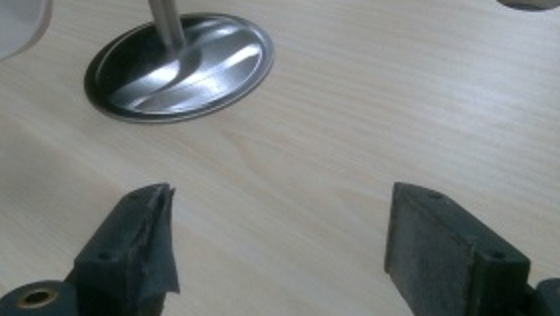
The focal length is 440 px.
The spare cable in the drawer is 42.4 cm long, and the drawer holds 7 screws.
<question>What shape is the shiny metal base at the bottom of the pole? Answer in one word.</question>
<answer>Round</answer>
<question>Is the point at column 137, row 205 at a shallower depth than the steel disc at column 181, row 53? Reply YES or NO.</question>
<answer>YES</answer>
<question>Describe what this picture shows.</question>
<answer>Two dark gripper fingers are held open over a pale wood-grain surface, with a shiny metal base and pole standing behind them.</answer>
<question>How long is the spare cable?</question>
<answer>The spare cable is 42.4 cm long.</answer>
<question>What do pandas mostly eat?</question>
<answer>Pandas mostly eat bamboo.</answer>
